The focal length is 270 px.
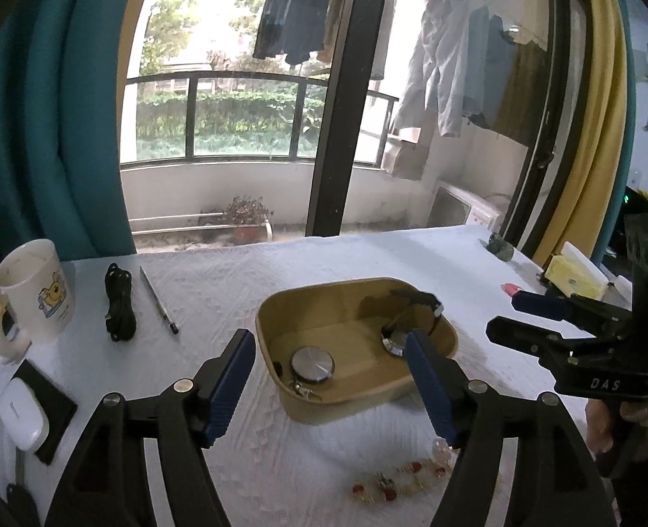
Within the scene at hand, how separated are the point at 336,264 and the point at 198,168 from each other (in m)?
1.516

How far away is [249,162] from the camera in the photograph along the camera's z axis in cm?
160.8

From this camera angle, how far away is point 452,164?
210.2 centimetres

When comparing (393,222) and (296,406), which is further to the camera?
(393,222)

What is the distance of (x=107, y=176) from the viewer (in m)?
0.244

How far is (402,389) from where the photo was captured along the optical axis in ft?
0.628

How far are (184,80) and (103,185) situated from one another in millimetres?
1563

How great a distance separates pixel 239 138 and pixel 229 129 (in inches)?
3.85

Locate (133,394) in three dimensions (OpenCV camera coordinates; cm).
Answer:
(-16.3, 11.2, 16.7)

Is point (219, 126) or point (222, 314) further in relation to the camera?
point (219, 126)

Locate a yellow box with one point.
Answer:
(573, 275)

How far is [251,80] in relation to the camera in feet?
4.623

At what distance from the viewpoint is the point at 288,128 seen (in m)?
1.687

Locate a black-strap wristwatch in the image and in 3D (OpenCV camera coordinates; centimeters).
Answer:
[404, 324], at (8.6, 6.5, 27.5)

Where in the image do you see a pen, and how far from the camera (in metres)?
(158,301), 0.257 metres

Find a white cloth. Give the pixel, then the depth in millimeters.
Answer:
(246, 281), 323 millimeters

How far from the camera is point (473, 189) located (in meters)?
2.057

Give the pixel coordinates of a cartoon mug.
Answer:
[38,289]

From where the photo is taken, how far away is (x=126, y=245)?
32.3 cm

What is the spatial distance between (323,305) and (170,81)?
1.795 metres

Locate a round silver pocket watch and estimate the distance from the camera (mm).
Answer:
(313, 364), 218 mm

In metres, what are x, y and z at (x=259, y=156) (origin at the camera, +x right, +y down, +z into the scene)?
(-0.439, -0.723, 1.689)

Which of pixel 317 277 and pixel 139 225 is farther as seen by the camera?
pixel 139 225
